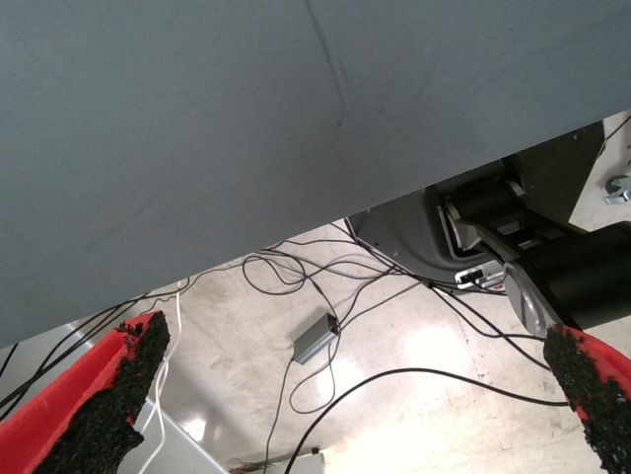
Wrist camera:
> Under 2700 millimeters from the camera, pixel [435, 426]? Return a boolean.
true
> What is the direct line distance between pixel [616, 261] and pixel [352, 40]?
479 millimeters
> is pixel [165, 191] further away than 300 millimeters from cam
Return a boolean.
false
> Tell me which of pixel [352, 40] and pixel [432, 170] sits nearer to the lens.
pixel [352, 40]
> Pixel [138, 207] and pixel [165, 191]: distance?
24 millimeters
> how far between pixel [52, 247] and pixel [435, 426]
2241 millimeters
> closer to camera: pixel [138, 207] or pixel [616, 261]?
pixel [138, 207]
